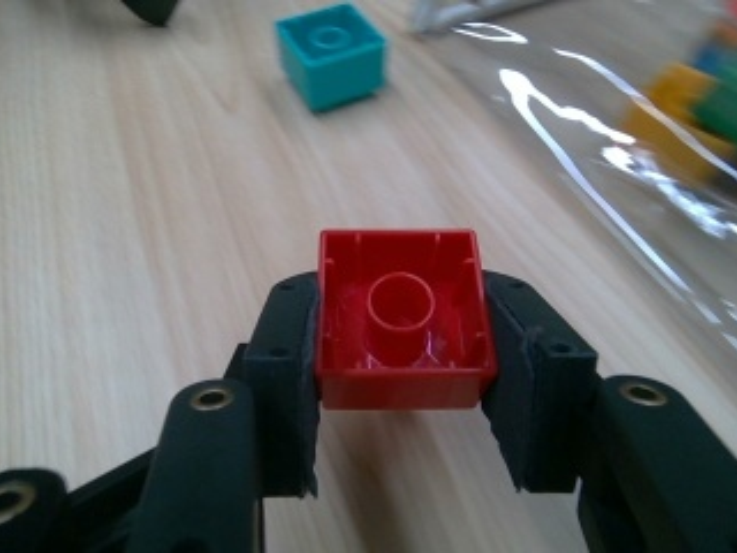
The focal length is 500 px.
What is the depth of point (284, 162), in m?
0.177
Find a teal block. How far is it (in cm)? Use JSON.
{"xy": [330, 56], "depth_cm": 18.1}
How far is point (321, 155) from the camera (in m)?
0.178
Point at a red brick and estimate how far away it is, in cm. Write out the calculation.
Pixel: (399, 316)
Endpoints: (406, 231), (406, 408)
Apparent span = 408 - 231 = 177 px
Physical span ≈ 3.6 cm
Depth = focal length × physical span / apparent span = 500 × 3.6 / 177 = 10.2 cm
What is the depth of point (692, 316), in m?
0.141
